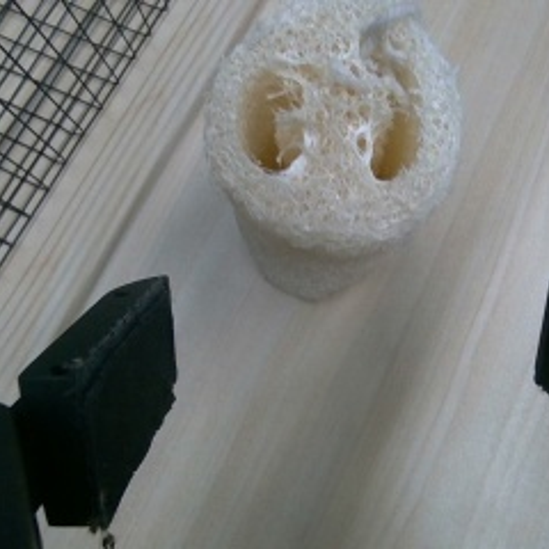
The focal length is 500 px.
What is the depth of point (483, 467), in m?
0.17
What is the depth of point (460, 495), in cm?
16.9
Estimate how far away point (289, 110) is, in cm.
11.9
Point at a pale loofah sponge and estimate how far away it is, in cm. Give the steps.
Position in the image: (335, 106)
Opposite edges: (226, 189), (453, 75)
Size in the image = √((453 − 226)² + (189 − 75)²) = 254 px
Physical size ≈ 5.8 cm
Distance = focal length × physical size ÷ size in the image = 500 × 5.8 ÷ 254 = 11.4 cm
